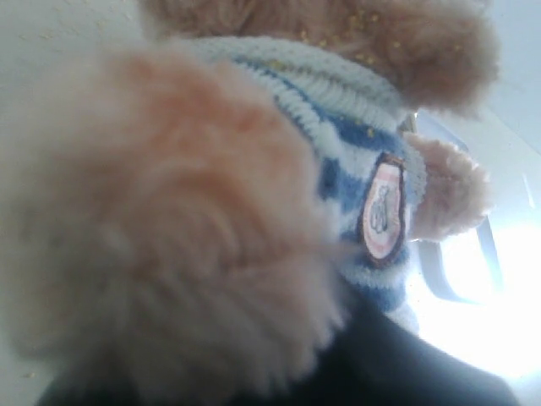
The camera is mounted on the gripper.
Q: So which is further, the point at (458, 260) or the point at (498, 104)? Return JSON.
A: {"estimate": "point at (498, 104)"}
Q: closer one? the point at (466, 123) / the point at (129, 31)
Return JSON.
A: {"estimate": "point at (129, 31)"}
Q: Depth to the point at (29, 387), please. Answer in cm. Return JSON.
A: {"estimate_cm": 18}
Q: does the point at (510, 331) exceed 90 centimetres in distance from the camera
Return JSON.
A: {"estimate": false}
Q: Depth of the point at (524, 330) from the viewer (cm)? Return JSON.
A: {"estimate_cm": 63}
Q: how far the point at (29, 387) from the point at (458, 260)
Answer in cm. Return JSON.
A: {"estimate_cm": 51}
